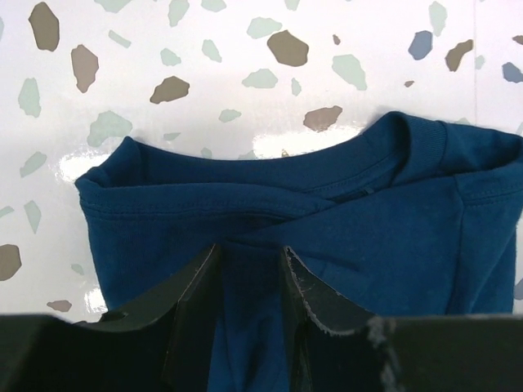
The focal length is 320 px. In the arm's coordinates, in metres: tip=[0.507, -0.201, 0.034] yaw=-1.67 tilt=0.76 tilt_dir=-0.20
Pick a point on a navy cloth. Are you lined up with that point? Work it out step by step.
Navy cloth: pixel (400, 214)
Where the gripper would land if lowered straight down: (248, 249)
Error right in the image: about 0.079 m
Error up in the image: about 0.016 m
Image right, in the arm's axes = (cos(yaw), sin(yaw)) = (cos(-1.67), sin(-1.67)) = (-0.099, -0.995)
Image up, in the arm's axes = (-sin(yaw), cos(yaw)) = (0.995, -0.099)
Move = error right * image right + error up * image up = 0.079 * (-0.099, -0.995) + 0.016 * (0.995, -0.099) = (0.008, -0.080) m
New position = tip + move = (0.507, -0.201) + (0.008, -0.080) = (0.515, -0.281) m
Length of the move = sqrt(0.008^2 + (-0.080)^2) = 0.080 m
Lined up (within 0.02 m)? 0.080 >= 0.02, so no
